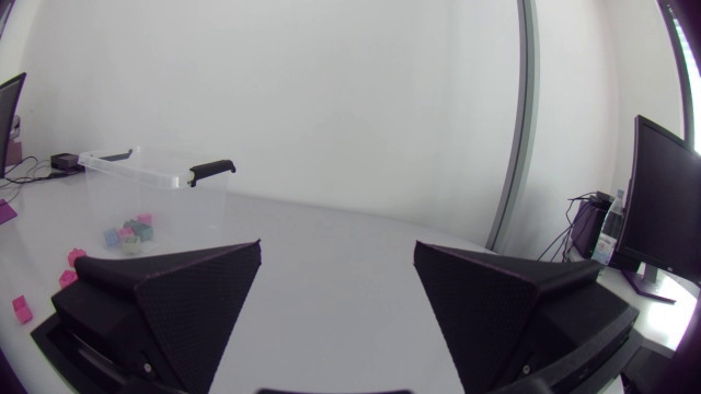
Q1. For the container seen at x=153, y=203 and the surface at x=474, y=140, which is farther from the camera?
A1. the surface at x=474, y=140

Q2. For the surface at x=501, y=239 and the surface at x=435, y=178, which is farther from the camera?
A2. the surface at x=435, y=178

Q3. For the surface at x=135, y=157 and the surface at x=210, y=296, which is farther from the camera?
A3. the surface at x=135, y=157

